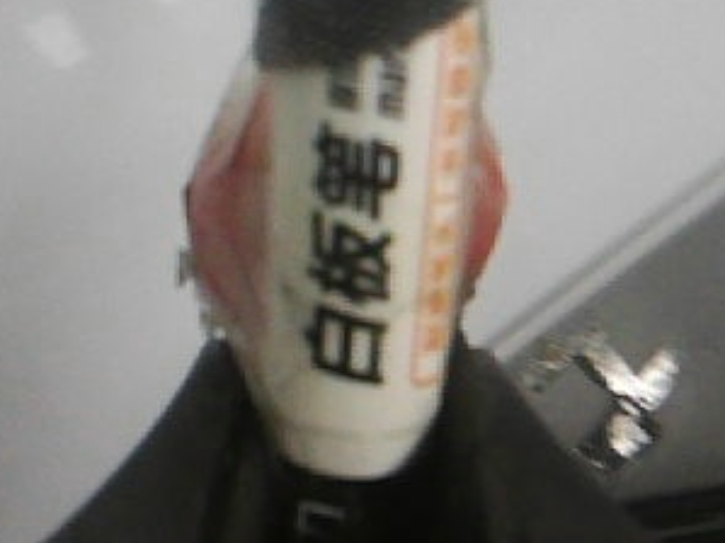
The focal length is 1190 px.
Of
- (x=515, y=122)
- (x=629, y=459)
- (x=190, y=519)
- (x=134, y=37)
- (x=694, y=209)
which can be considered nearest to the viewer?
(x=190, y=519)

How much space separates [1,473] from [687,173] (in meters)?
0.228

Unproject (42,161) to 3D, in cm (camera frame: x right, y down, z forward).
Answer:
(-6.2, -2.1, 22.8)

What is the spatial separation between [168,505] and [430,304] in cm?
2.3

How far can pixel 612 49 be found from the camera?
309mm

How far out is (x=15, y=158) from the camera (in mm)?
224

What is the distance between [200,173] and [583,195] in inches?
10.36

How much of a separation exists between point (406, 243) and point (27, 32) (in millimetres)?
143

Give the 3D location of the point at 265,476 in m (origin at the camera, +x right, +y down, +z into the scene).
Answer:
(-0.008, 0.016, 0.096)

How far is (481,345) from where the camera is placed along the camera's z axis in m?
0.375

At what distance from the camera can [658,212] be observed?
388mm

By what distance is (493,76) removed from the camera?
289 mm

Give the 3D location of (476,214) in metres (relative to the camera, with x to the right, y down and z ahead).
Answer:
(0.009, -0.004, 0.092)

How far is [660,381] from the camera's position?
1.081 m

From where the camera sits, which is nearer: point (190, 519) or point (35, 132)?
point (190, 519)

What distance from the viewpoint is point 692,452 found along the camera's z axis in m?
1.074

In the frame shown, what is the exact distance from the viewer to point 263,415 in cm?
9.7

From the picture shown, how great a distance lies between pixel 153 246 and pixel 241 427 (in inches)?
6.68

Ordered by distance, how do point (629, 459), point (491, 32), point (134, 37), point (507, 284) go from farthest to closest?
point (629, 459) → point (507, 284) → point (491, 32) → point (134, 37)

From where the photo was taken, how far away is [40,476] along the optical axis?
0.290 metres

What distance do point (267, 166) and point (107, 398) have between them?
8.12 inches

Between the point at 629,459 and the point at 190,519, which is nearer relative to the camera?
the point at 190,519

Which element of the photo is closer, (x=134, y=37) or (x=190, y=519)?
(x=190, y=519)
